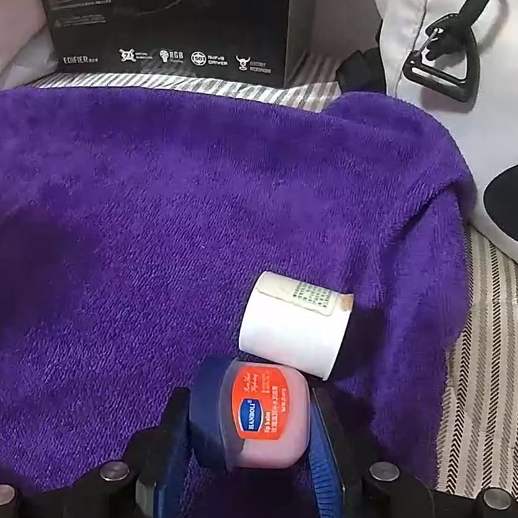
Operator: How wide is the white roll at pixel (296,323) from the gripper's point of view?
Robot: 3.1 cm
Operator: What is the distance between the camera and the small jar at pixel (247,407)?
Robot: 10.7 cm
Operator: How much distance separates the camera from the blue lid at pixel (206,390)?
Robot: 10.9 cm
